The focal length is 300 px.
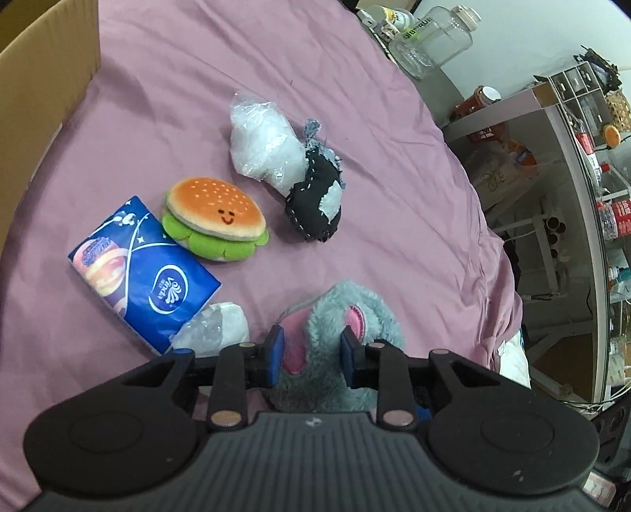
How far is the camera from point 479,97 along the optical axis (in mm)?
497

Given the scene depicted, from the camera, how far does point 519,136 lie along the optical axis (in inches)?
23.82

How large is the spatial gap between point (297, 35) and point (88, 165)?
27.3 cm

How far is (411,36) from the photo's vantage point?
0.458 metres

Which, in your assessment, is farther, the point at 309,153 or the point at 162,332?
the point at 309,153

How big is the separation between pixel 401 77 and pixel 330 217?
345 mm

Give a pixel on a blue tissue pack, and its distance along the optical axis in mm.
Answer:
(145, 271), 121 mm

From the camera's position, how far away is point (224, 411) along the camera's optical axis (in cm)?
6.2

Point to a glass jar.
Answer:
(434, 35)

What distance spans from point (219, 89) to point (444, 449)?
24.7cm

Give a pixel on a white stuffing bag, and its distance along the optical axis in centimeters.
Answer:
[264, 145], 16.5 centimeters

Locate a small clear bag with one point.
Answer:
(215, 329)

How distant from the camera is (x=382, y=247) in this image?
25.5cm

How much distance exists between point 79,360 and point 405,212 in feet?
0.974

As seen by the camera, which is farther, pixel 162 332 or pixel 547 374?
pixel 547 374

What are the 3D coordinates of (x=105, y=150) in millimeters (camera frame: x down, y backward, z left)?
(-70, -138, 127)

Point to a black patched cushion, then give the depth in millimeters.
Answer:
[317, 205], 173 millimeters

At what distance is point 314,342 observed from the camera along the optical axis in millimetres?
131

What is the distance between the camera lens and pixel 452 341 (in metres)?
0.307

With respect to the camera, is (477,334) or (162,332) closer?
(162,332)

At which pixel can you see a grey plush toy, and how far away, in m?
(370,315), 0.152 m

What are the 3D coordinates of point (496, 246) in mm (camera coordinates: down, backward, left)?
(-29, -427, -312)

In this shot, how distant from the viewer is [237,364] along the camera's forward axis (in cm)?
8.6
